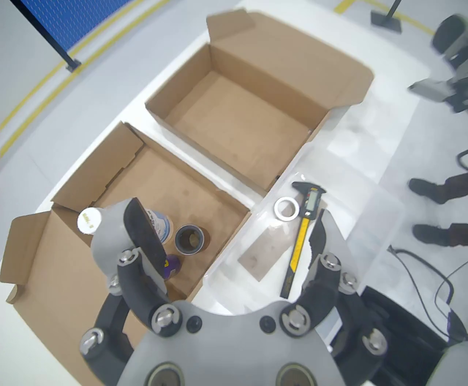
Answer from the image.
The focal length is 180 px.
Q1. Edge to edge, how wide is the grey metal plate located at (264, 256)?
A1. My estimate is 0.058 metres.

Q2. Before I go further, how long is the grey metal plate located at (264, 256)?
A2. Probably 0.131 metres.

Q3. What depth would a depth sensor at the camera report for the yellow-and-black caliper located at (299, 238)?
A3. Looks like 0.344 metres.

